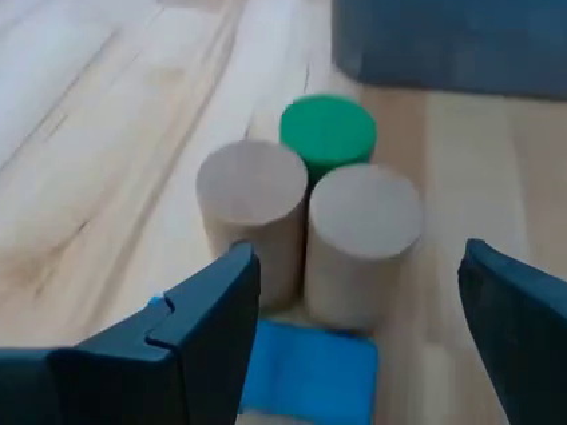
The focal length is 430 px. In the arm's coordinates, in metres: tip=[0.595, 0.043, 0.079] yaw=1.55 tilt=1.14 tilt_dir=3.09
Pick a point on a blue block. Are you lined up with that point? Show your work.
Blue block: pixel (312, 365)
Going straight down, the gripper lands at: (355, 275)
Gap right in the picture ≈ -0.010 m
Gap up in the picture ≈ -0.009 m
Picture right, in the arm's axes = (cos(yaw), sin(yaw)) = (cos(1.55), sin(1.55)) = (0.021, 1.000)
Picture up, in the arm's axes = (-sin(yaw), cos(yaw)) = (-1.000, 0.021)
Move = gap right * picture right + gap up * picture up = -0.010 * (0.021, 1.000) + (-0.009) * (-1.000, 0.021) = (0.009, -0.010) m
Goal = tip + move = (0.595, 0.043) + (0.009, -0.010) = (0.604, 0.033) m
Distance to move = sqrt(0.009^2 + (-0.010)^2) = 0.013 m
Lined up (within 0.02 m)? 0.013 < 0.02, so yes
